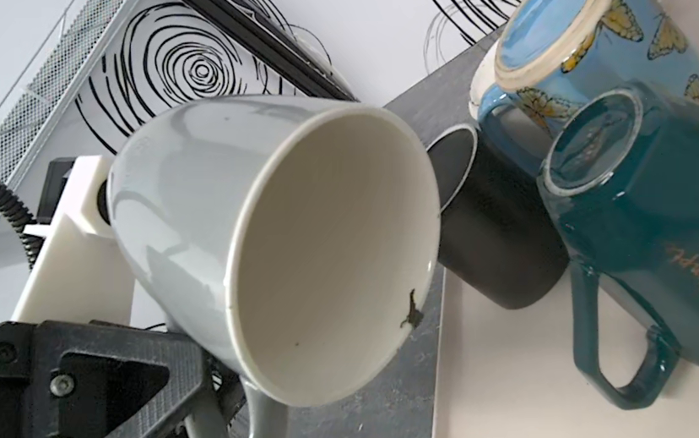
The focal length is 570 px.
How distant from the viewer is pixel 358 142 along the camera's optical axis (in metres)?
0.159

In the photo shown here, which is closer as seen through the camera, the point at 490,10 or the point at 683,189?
the point at 683,189

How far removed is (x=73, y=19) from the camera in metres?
0.775

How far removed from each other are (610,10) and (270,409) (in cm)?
23.3

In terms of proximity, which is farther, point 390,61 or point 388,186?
point 390,61

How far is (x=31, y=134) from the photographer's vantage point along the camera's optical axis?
741 mm

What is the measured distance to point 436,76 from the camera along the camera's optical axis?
76.2cm

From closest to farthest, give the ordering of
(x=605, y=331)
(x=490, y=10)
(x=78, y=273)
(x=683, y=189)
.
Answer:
(x=683, y=189) → (x=78, y=273) → (x=605, y=331) → (x=490, y=10)

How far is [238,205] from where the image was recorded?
0.139 metres

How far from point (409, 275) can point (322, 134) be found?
52 millimetres

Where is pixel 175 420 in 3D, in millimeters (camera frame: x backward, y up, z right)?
(-190, -63, -57)

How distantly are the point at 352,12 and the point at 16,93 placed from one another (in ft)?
1.443

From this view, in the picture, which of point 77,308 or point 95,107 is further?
point 95,107

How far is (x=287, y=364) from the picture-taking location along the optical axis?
0.517ft

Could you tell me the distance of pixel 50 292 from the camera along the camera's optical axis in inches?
9.93

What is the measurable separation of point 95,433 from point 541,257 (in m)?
0.263

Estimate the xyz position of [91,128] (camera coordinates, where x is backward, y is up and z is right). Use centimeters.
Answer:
(-80.8, 11.1, -34.3)

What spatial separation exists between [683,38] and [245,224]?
0.890 ft

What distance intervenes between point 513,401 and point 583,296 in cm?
13.5

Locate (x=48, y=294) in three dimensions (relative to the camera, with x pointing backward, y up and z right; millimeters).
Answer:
(-252, -31, -126)

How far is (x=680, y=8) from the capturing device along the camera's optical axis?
389 mm

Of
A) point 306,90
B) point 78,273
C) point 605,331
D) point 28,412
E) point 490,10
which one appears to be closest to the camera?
point 28,412

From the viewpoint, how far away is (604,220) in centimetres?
20.2
